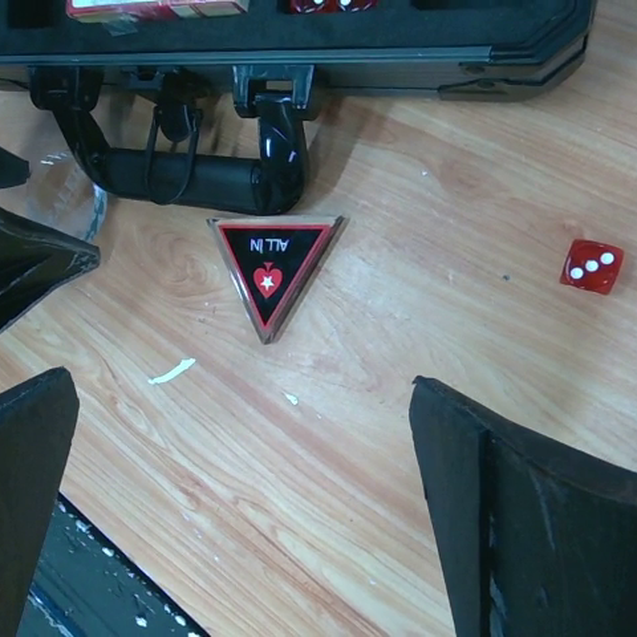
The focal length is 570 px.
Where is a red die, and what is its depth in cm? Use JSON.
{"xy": [591, 268], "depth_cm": 20.2}
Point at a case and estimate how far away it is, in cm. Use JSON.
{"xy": [454, 49], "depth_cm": 18.9}
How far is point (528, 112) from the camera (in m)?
0.23
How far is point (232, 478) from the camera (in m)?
0.29
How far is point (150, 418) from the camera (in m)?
0.32
